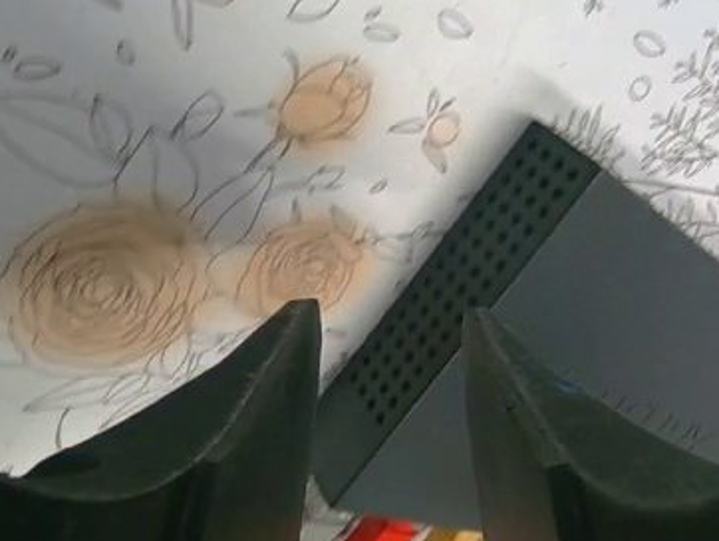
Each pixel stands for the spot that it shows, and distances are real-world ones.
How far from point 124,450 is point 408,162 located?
10.3 centimetres

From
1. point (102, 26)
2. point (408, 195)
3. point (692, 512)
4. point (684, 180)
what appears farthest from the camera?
point (684, 180)

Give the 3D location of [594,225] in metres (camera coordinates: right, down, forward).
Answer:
(0.052, -0.010, 0.169)

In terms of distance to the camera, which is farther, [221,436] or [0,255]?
[0,255]

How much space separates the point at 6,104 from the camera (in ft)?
0.417

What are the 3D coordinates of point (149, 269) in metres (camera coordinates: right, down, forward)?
(-0.041, 0.000, 0.156)

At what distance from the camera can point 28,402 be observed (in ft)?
0.532

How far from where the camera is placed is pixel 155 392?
6.87 inches

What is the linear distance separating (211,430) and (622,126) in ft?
0.466

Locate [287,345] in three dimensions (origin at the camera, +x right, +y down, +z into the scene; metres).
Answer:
(-0.011, 0.011, 0.117)

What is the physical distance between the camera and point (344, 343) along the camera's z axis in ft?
0.626

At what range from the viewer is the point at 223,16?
134 millimetres

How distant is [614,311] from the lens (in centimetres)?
18.9

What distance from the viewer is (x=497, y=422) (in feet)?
0.303

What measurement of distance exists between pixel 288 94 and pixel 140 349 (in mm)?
62

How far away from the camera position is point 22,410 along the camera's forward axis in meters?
0.162

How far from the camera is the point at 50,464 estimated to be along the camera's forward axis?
7.6 cm

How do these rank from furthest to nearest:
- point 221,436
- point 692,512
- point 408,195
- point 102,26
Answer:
point 408,195, point 102,26, point 221,436, point 692,512

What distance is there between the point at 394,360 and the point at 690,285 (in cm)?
8.0

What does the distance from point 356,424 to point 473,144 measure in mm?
71

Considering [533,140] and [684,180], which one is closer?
[533,140]

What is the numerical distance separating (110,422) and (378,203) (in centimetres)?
7.5

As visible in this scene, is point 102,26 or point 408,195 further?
point 408,195
